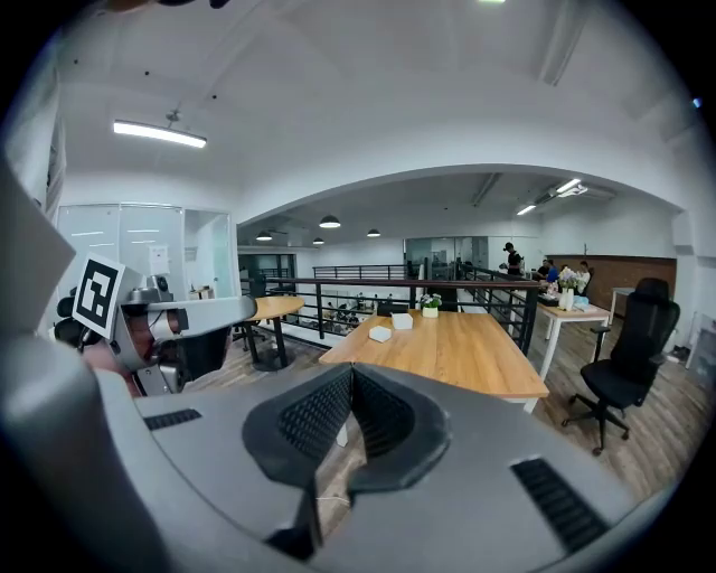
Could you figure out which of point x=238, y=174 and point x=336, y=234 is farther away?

point x=336, y=234

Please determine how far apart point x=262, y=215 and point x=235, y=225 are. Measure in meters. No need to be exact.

It's about 0.9 m.

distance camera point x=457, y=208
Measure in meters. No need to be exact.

It's roughly 5.7 m from the lens.

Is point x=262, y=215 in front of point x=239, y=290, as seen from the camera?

yes

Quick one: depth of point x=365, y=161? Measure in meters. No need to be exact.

I'd say 1.8 m.

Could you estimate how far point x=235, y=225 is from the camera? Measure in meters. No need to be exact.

3.0 m from the camera.

